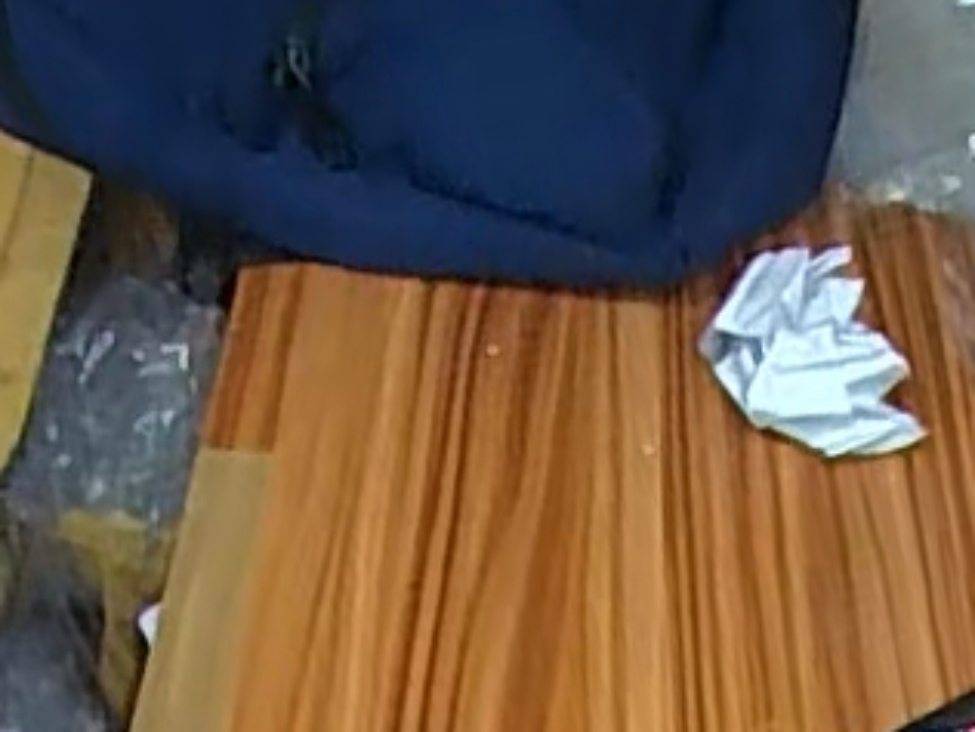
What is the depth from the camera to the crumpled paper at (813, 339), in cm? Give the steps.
Edge pixels: (770, 249), (874, 457)
True size parallel to the image plane ≈ 8.2 cm
Size in the image = √((874 - 770)² + (457 - 249)²) = 233 px
Focal length ≈ 1750 px
Distance from the camera = focal length · true size / size in the image = 1750 · 8.2 / 233 = 61.6 cm
